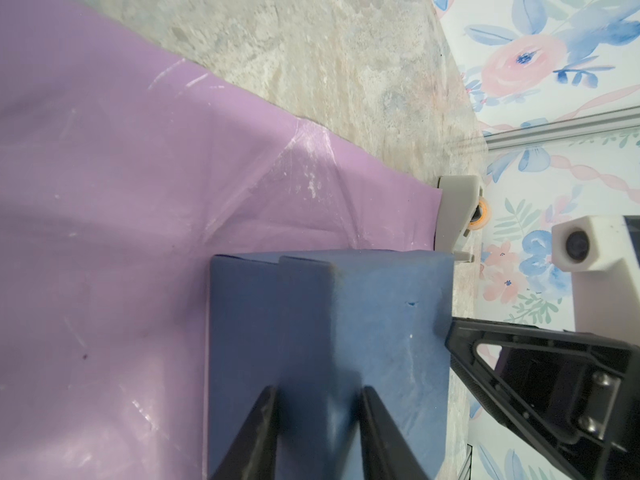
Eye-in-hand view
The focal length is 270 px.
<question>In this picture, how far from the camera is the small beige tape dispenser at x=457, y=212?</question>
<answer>About 36.7 centimeters</answer>
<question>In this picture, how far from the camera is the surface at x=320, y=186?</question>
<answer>About 18.8 centimeters</answer>
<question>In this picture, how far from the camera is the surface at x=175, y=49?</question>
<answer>About 11.5 centimeters</answer>
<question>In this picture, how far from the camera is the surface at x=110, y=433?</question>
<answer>About 10.0 centimeters</answer>
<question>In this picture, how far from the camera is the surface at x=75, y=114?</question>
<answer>About 9.1 centimeters</answer>
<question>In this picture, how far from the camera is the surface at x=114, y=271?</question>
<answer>About 10.0 centimeters</answer>
